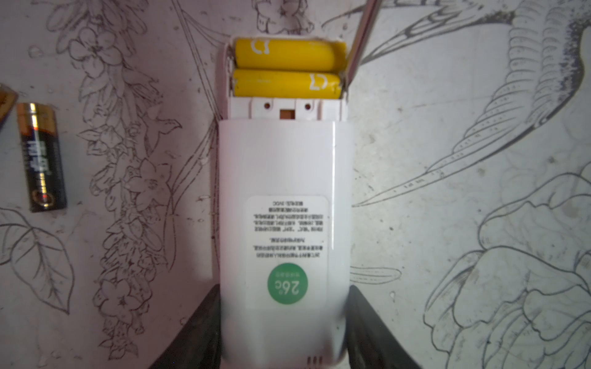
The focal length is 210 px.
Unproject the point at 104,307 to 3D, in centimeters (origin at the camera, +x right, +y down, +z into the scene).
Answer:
(-8.5, 5.6, 9.8)

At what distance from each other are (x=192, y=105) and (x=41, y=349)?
0.13 meters

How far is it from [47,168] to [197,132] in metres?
0.06

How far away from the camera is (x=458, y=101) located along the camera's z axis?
0.10 metres

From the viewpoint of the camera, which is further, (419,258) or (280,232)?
(419,258)

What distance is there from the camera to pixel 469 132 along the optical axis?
3.84 inches

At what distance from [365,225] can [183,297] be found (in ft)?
0.30

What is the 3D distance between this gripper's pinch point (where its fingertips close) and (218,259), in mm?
34

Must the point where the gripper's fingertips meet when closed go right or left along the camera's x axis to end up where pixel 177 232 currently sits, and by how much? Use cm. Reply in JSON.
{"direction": "left", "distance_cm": 4.9}

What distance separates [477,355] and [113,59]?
0.713ft

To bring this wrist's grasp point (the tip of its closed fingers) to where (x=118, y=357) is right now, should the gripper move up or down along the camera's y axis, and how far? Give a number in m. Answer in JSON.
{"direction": "down", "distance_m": 0.029}

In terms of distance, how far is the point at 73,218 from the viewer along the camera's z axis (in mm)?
96

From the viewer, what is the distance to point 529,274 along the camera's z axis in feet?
0.33

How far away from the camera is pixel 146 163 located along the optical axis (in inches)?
3.78

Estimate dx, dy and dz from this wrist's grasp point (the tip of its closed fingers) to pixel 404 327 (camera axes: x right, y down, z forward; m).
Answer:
(0.059, 0.016, 0.007)

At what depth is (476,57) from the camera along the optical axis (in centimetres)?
9.6

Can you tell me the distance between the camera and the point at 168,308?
0.323 ft

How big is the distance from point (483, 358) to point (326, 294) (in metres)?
0.09

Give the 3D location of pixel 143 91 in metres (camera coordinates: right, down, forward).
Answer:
(-0.064, -0.038, 0.095)

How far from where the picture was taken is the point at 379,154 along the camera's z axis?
0.10m

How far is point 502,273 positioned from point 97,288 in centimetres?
19.4

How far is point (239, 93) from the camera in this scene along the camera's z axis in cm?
8.0

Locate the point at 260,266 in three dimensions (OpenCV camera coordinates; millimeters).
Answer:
(-9, 30, 79)
